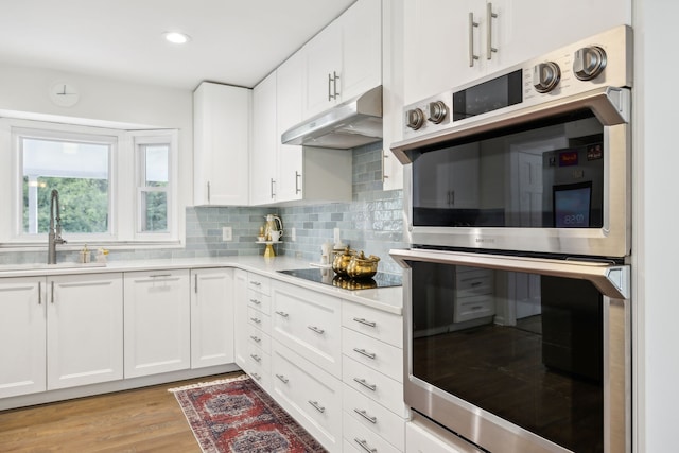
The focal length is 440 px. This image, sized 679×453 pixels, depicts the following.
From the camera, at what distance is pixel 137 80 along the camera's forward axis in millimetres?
3637

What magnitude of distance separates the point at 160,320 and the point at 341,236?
152 centimetres

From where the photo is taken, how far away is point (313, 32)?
2.76m

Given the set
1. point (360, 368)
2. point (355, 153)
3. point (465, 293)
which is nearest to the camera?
point (465, 293)

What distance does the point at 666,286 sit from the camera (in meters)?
0.92

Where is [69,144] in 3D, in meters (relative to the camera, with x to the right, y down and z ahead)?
(-2.31, -0.70, 3.73)

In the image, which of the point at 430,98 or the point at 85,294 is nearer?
the point at 430,98

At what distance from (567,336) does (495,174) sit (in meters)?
0.45

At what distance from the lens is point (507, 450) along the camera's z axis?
1.18m

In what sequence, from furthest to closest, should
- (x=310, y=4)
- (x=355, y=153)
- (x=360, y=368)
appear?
1. (x=355, y=153)
2. (x=310, y=4)
3. (x=360, y=368)

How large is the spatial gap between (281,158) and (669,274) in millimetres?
2615

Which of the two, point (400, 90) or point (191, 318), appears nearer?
point (400, 90)

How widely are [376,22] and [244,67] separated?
1.53 m

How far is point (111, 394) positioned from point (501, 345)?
304cm

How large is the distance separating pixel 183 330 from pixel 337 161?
178 cm

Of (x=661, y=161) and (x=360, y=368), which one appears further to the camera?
(x=360, y=368)

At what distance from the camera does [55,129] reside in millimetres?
3645

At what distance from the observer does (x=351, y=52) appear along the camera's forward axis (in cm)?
237

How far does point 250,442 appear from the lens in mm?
2412

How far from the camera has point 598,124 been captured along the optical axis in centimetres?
94

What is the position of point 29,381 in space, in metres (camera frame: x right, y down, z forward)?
(-2.08, 1.04, 2.93)

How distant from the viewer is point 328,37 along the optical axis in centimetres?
261

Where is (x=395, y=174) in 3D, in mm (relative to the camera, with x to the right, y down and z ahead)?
(262, -245, 2057)
